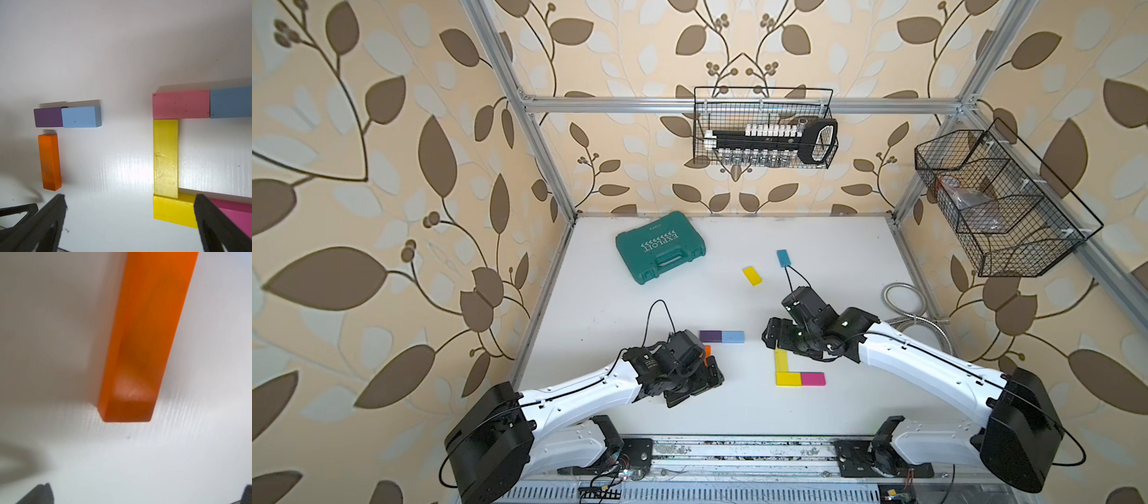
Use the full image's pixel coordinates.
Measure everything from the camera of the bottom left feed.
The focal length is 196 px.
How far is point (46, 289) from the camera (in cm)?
7.8
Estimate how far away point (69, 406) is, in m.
0.100
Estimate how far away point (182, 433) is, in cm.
14.8
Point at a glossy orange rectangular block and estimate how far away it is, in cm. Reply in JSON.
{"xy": [149, 315], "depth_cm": 9.0}
